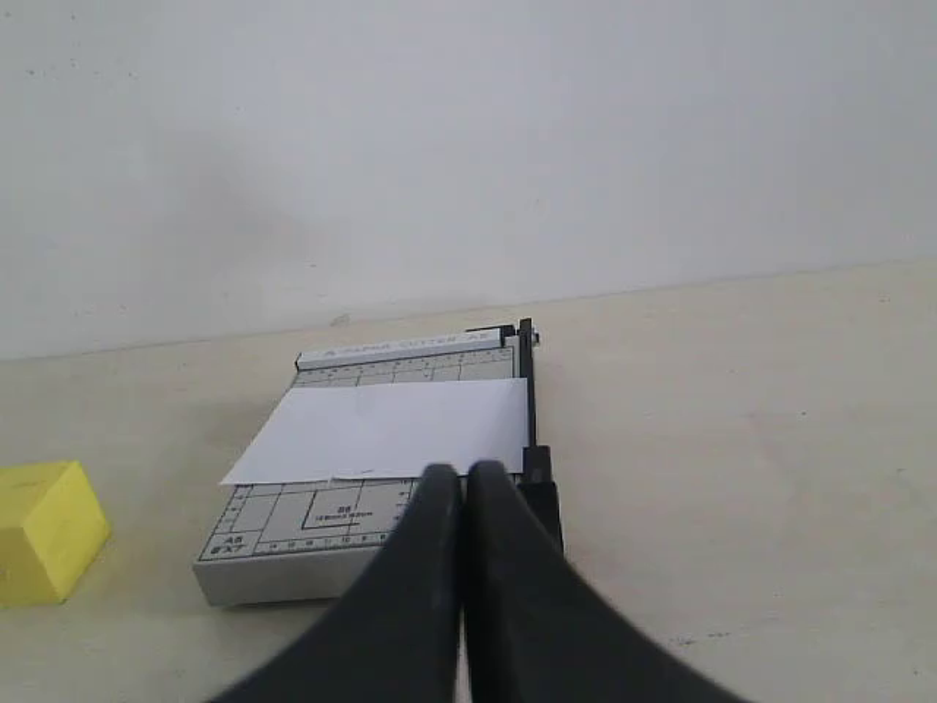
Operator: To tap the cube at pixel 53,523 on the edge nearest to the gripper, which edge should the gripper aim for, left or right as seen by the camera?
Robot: right
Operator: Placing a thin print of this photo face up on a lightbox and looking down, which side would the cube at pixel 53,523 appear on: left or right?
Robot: left
